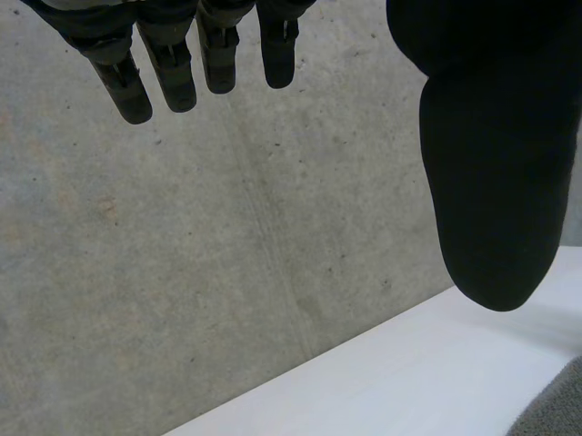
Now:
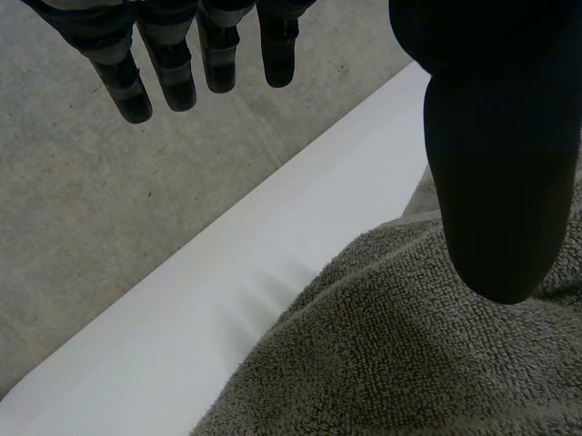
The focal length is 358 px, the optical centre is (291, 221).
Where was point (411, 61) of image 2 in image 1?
[450, 286]
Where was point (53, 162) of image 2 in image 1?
[129, 318]
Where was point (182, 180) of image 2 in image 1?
[223, 353]
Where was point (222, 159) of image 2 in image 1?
[261, 342]
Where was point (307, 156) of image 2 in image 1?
[336, 361]
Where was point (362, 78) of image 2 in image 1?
[402, 294]
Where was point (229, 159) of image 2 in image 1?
[268, 343]
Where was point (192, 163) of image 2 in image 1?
[235, 341]
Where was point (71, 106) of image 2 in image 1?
[159, 279]
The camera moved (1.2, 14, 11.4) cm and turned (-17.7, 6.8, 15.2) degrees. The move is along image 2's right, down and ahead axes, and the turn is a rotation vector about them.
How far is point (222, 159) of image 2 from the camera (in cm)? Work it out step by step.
Same point in image 1: (261, 342)
Lens distortion: small
Without the rotation = (261, 342) rotated by (17.7, -6.8, -15.2) degrees = (238, 238)
Parallax in y = 238 - 159 = 79 px
Pixels from centre = 238 - 221 = 17 px
Depth = (focal length * move down - pixels from centre * move ahead) / parallax = (358 * 14 - 17 * 11.4) / 79 = (5012 - 193.8) / 79 = 4818.2 / 79 = 61.0 cm
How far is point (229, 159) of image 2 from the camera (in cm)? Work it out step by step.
Same point in image 1: (268, 343)
Lens distortion: small
Without the rotation = (268, 343) rotated by (17.7, -6.8, -15.2) degrees = (245, 237)
Parallax in y = 237 - 159 = 78 px
Pixels from centre = 237 - 221 = 16 px
Depth = (focal length * move down - pixels from centre * move ahead) / parallax = (358 * 14 - 16 * 11.4) / 78 = (5012 - 182.4) / 78 = 4829.6 / 78 = 61.9 cm
